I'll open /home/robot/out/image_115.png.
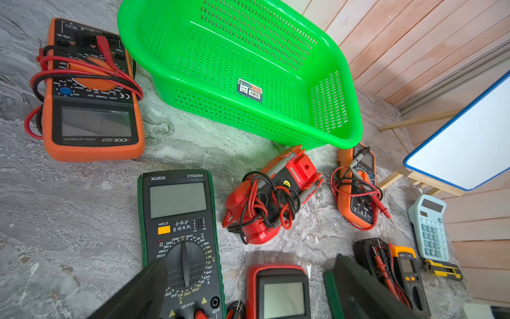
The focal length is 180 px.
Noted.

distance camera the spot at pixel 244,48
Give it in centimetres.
That's 38.5 cm.

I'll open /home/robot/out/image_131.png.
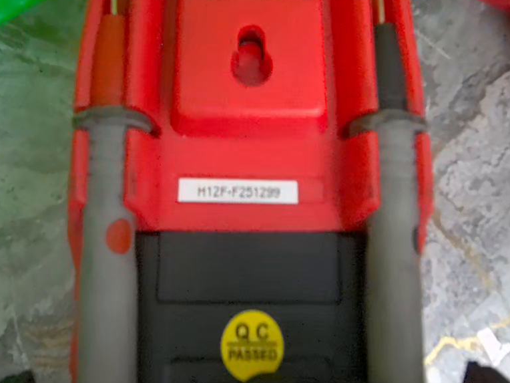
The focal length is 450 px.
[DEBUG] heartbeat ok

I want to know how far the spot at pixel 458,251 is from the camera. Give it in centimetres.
It's about 14.3 cm away.

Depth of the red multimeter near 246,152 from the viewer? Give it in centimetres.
I'd say 9.3 cm.

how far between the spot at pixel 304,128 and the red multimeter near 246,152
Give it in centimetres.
About 1.3 cm apart.

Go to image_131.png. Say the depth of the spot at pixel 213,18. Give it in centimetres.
About 8.9 cm.

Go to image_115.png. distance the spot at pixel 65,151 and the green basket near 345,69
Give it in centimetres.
approx 45.2 cm

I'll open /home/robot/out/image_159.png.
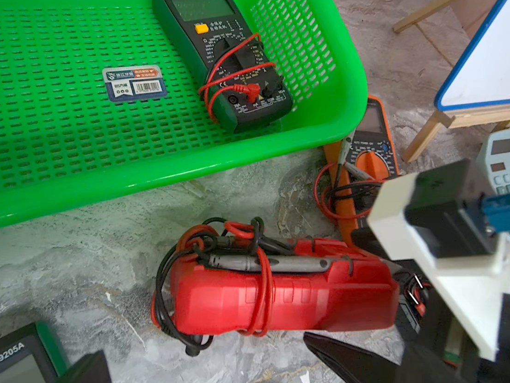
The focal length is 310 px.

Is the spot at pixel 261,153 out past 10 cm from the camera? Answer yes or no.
Yes

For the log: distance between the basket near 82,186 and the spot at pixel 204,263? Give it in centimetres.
Approximately 7.9 cm.

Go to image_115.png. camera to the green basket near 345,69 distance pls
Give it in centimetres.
Around 36.8 cm.

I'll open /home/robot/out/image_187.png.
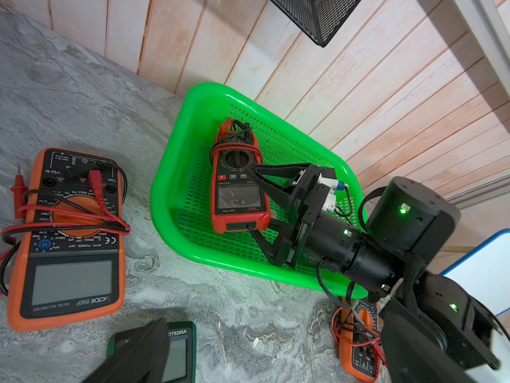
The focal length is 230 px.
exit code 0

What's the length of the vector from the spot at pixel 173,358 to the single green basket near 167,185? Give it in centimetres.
About 17.6 cm, straight-line.

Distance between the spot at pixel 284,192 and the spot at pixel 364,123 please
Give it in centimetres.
They're about 36.0 cm apart.

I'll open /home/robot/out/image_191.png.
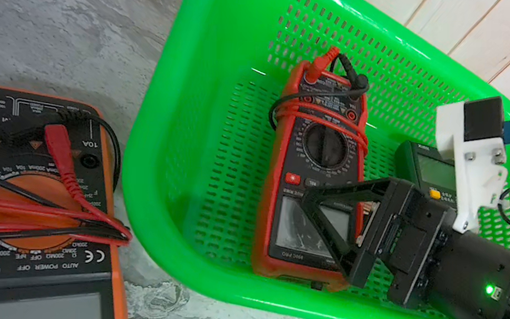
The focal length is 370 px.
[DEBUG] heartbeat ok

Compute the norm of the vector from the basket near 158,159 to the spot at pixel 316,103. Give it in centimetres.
I get 12.9 cm.

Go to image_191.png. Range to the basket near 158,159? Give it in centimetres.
Somewhere near 22.3 cm.

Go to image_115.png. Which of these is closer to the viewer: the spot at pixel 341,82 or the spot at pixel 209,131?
The nearer one is the spot at pixel 209,131.

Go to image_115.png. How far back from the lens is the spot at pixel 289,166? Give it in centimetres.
It's 27.9 cm away.

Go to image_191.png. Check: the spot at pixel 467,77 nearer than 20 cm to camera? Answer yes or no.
No

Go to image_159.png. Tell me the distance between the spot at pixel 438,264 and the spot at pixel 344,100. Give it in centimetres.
I get 17.4 cm.

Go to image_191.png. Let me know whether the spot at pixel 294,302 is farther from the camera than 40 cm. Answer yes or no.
No

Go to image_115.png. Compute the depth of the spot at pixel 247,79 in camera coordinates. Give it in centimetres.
It's roughly 36.5 cm from the lens.

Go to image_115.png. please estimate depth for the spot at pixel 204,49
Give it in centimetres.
It's about 34.2 cm away.

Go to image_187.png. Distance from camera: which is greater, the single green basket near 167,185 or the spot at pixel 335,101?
My answer is the spot at pixel 335,101.

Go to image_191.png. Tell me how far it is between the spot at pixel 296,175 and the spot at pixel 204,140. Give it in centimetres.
Looks like 9.5 cm.

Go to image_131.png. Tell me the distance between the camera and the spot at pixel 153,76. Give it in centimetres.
Maybe 9.1 cm.

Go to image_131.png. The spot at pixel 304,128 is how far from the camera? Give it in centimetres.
About 9.2 cm.

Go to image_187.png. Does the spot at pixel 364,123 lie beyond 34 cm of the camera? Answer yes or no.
Yes

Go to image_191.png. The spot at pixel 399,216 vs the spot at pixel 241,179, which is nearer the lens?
Pretty sure it's the spot at pixel 399,216.

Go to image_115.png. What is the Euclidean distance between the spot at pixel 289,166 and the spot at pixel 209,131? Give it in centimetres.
14.0 cm

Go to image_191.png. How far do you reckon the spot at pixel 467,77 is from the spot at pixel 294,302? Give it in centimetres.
It comes to 29.3 cm.

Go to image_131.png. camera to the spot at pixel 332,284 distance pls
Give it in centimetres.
The spot at pixel 332,284 sits about 9.1 cm away.

